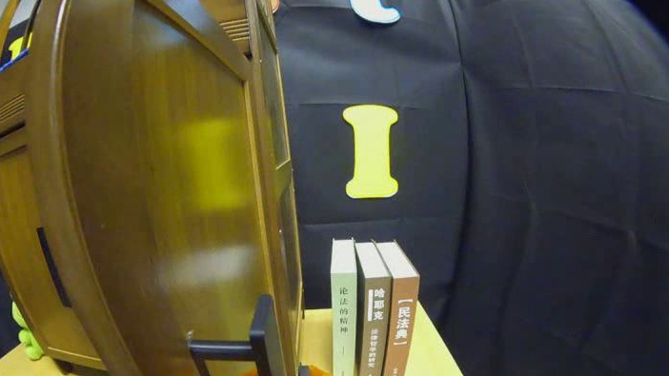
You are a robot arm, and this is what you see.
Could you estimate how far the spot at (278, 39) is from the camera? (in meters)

Roughly 0.818 meters.

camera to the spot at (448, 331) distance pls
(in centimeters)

Roughly 103.1 centimeters from the viewpoint.

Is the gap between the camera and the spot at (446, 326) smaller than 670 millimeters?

nope

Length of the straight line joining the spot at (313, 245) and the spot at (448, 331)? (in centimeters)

approx 69.6 centimeters

